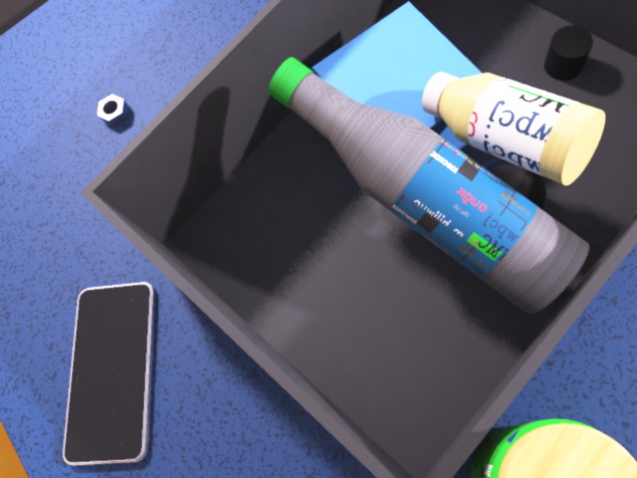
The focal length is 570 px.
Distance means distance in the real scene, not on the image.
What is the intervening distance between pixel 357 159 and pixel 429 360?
6.58 inches

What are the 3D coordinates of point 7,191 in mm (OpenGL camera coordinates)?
(-306, 47, -557)

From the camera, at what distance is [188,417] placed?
17.75 inches

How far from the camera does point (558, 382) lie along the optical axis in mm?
412

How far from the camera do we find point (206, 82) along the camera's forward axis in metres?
0.415

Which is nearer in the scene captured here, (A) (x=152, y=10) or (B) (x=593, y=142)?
(B) (x=593, y=142)

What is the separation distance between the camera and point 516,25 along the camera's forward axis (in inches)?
20.29

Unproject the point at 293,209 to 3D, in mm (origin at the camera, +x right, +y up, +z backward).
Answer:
(-22, 26, -493)

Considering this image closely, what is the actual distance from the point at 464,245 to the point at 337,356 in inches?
5.67

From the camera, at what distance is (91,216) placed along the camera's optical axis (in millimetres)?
530

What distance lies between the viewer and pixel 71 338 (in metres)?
0.492

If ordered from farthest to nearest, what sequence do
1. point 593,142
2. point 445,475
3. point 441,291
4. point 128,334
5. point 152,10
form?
1. point 152,10
2. point 128,334
3. point 441,291
4. point 593,142
5. point 445,475

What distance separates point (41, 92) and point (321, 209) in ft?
1.105

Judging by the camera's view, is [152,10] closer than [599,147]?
No

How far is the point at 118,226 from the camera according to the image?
381 millimetres

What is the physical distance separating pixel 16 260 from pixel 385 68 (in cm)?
37.8

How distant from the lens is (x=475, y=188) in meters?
0.353
